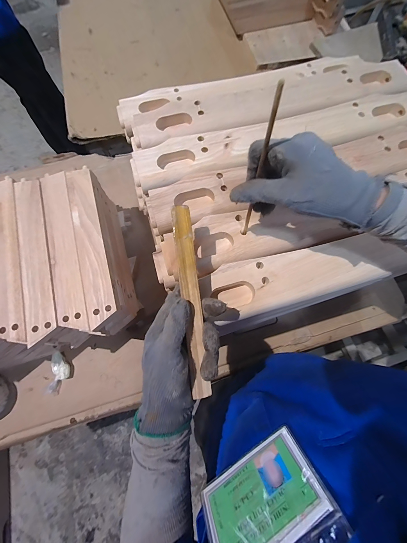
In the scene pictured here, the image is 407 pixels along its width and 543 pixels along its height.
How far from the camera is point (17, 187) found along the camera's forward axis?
0.425m

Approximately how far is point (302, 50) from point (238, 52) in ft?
0.684

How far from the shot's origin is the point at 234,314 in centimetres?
30.3

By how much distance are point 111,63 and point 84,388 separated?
0.924 meters

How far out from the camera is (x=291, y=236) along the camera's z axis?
33.6 cm

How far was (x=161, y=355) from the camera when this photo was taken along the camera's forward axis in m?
0.230

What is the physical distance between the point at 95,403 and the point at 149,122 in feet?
1.748

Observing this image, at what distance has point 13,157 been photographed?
1568mm

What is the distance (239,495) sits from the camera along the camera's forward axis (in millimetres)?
200

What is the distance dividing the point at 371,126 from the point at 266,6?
669 mm

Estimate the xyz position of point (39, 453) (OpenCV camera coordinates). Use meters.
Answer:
(-0.767, 0.851, 1.125)

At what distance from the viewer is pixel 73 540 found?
103.6 centimetres

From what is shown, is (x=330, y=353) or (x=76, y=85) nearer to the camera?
(x=76, y=85)

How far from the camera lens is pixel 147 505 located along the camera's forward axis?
24.7 cm

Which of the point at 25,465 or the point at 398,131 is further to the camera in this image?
the point at 25,465

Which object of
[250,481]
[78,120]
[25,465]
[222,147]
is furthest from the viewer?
[25,465]

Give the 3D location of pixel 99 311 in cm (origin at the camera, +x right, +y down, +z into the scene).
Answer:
(-15.7, 6.0, 36.3)

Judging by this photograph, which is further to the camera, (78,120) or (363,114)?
(78,120)

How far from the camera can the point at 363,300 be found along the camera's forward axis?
1.788ft

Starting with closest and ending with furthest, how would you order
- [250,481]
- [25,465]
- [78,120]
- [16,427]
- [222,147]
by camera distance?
1. [250,481]
2. [222,147]
3. [16,427]
4. [78,120]
5. [25,465]

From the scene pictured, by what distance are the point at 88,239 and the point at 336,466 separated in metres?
0.418

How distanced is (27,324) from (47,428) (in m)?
0.267

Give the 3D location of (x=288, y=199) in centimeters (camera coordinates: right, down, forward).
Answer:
(8.0, -6.8, 22.7)
